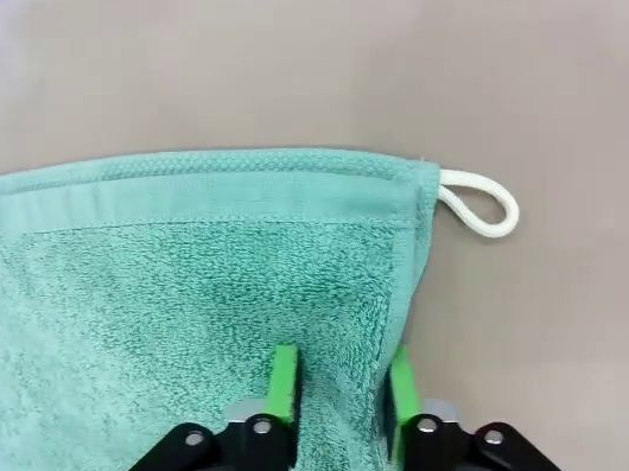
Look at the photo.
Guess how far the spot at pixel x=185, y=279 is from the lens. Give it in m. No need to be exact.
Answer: 0.16 metres
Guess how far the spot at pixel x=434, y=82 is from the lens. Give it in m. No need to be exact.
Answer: 0.14 metres
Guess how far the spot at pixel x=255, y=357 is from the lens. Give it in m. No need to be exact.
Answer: 0.15 metres
